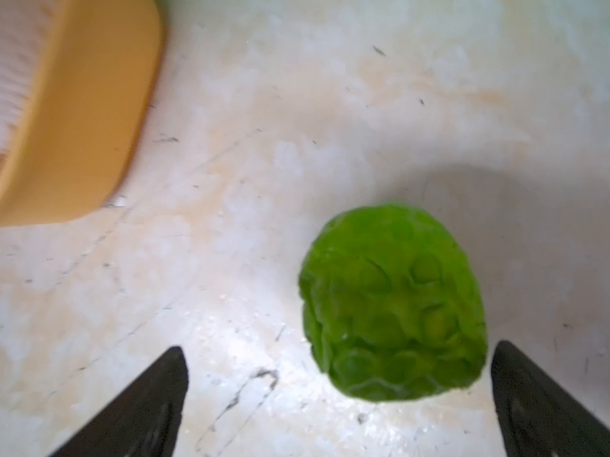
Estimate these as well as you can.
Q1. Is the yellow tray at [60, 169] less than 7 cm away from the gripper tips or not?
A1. no

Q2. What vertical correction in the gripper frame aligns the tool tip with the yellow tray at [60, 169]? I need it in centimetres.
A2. up 2.7 cm

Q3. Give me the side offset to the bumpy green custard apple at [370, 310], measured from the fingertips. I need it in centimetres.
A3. right 1.1 cm

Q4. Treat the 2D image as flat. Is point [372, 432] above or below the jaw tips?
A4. below

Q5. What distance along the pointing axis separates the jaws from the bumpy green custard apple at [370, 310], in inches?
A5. 0.4 in

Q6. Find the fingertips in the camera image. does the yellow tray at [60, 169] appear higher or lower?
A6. higher

